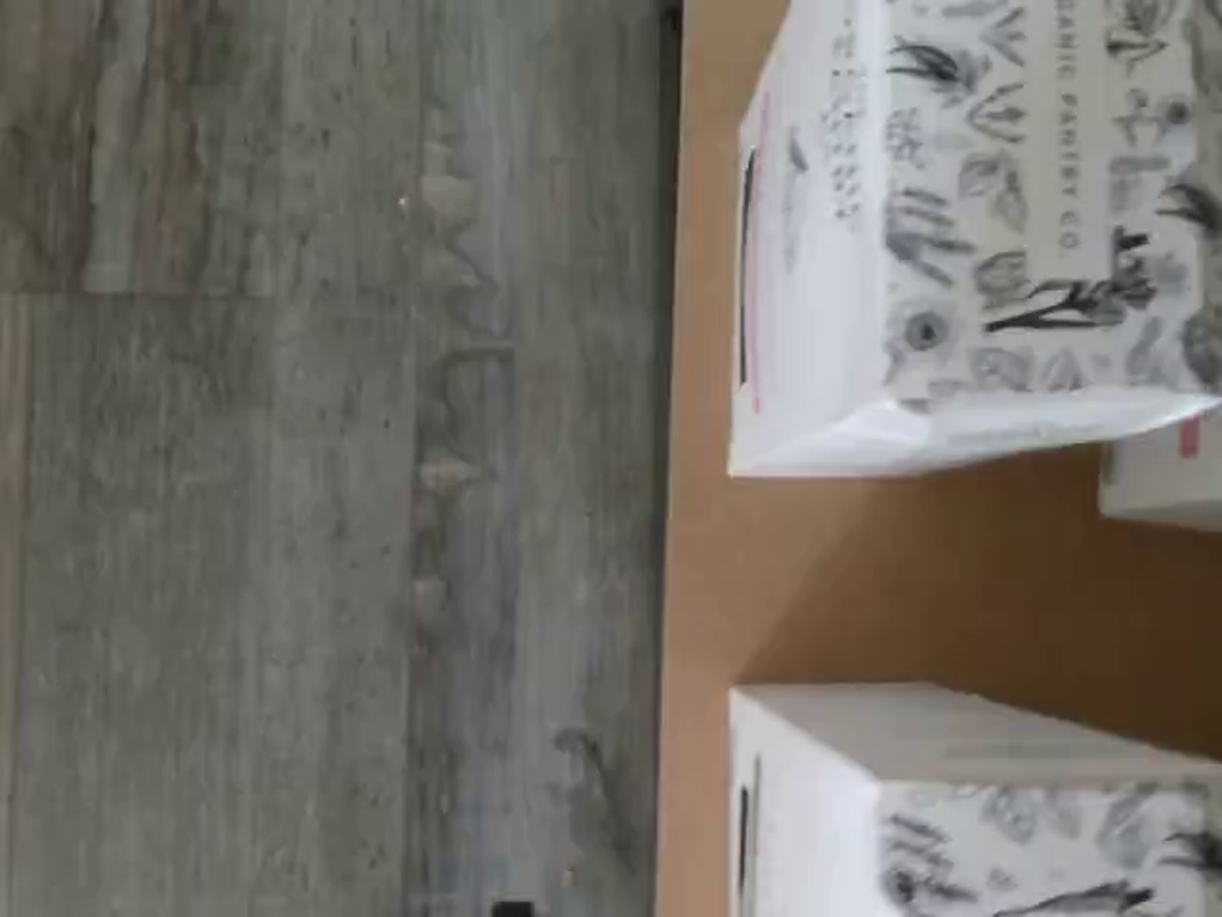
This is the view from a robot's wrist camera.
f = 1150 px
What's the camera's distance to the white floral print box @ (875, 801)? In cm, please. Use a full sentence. The range from the camera to the white floral print box @ (875, 801) is 19.8 cm.
